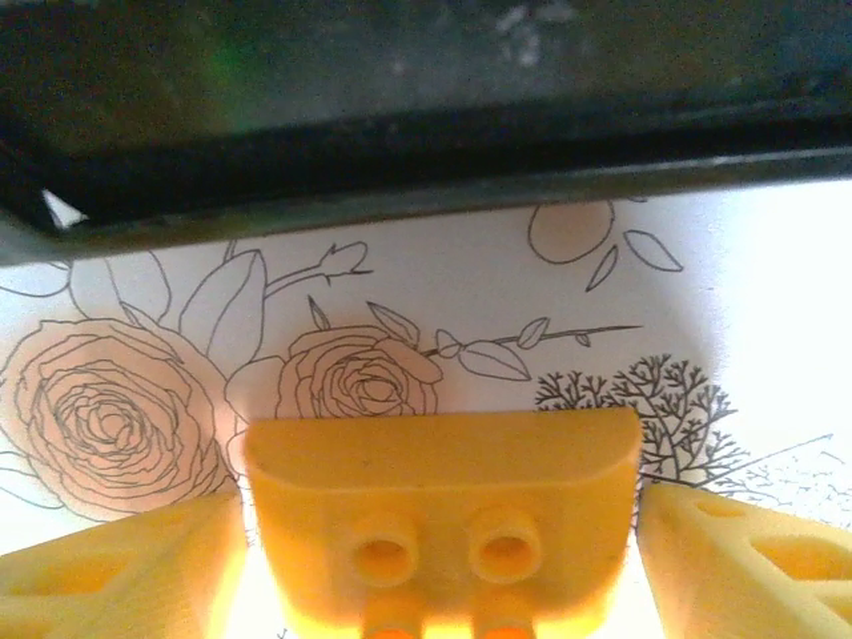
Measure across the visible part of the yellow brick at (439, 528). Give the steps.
Actual span ≈ 5.6 cm
Endpoints: (261, 535), (628, 522)
Span in the image = √((628 − 261)² + (535 − 522)²) = 367 px
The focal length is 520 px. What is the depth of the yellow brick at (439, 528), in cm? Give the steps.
Depth = focal length × actual span / span in the image = 520 × 5.6 / 367 = 7.9 cm
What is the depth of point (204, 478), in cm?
9.1
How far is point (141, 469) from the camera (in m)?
0.09
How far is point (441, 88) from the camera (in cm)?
3.4
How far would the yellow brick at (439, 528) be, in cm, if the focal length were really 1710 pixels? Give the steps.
Depth = focal length × actual span / span in the image = 1710 × 5.6 / 367 = 26.1 cm
